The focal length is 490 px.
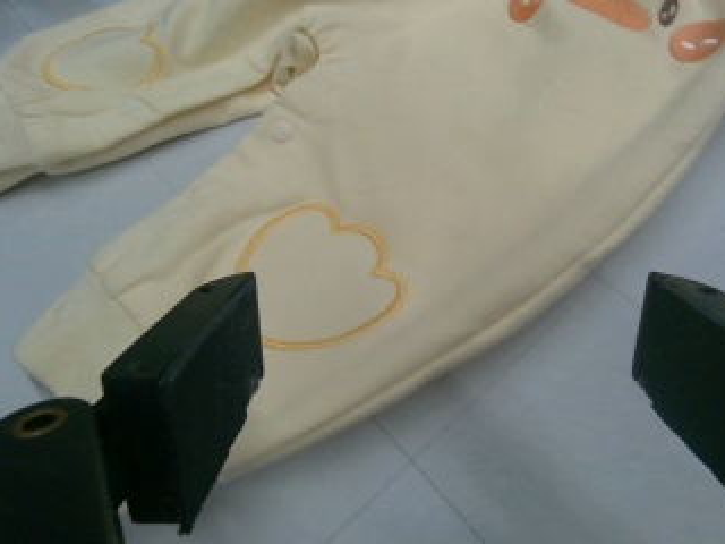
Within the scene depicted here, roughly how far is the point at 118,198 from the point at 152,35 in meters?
0.09

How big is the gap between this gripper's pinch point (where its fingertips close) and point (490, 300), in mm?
55

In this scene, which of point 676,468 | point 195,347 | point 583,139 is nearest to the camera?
point 195,347

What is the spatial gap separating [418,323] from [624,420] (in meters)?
0.07

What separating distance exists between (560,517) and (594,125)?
0.15 metres

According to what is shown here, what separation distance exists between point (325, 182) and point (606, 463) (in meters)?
0.14

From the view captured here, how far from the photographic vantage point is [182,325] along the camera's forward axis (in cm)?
8.0

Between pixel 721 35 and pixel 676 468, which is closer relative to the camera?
pixel 676 468

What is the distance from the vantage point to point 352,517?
5.67 inches

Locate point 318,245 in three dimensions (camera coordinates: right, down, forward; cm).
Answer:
(-1.6, -1.0, 18.4)

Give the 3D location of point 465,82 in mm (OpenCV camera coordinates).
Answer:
(48, -88, 226)

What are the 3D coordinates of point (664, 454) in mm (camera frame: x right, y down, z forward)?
(90, 54, 138)

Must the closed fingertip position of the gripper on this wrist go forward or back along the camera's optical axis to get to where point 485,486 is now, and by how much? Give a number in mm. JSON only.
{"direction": "forward", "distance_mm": 31}

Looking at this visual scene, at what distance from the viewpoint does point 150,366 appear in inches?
2.70

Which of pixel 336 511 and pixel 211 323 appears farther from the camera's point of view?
pixel 336 511

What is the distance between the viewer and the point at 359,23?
244 millimetres

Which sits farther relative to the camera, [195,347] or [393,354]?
[393,354]

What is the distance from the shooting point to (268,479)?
15.3 cm

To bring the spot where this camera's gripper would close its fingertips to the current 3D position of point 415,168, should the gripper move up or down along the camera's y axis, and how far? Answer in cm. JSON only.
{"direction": "up", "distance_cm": 4.8}

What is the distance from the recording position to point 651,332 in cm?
8.6

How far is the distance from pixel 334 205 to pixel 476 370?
8.3 cm

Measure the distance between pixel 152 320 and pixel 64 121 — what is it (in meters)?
0.12

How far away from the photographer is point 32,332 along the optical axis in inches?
7.07

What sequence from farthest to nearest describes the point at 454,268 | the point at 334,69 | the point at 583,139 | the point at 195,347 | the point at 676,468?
the point at 334,69 → the point at 583,139 → the point at 454,268 → the point at 676,468 → the point at 195,347

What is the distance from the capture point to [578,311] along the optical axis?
0.547 feet

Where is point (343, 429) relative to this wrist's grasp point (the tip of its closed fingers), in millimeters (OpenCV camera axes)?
(-24, 44, 47)

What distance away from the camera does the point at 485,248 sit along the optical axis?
0.18 m
